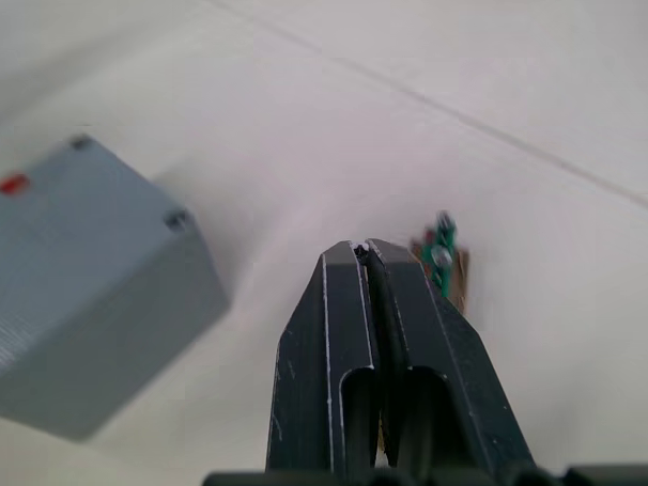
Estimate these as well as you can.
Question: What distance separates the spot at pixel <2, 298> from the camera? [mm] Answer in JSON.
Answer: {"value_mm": 122}

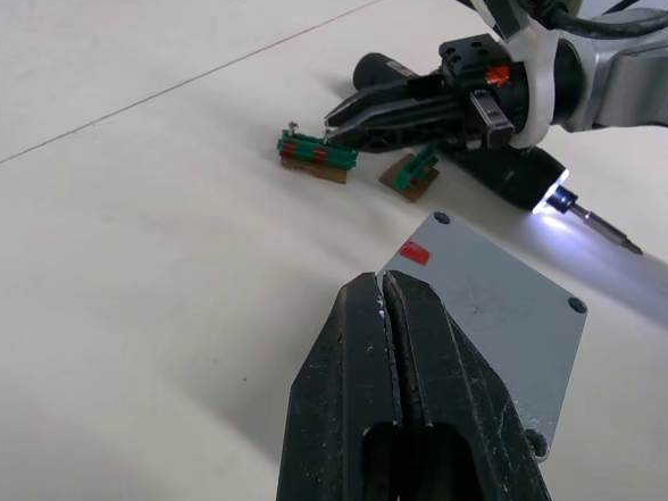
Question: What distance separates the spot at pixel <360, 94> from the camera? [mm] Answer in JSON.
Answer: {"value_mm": 259}

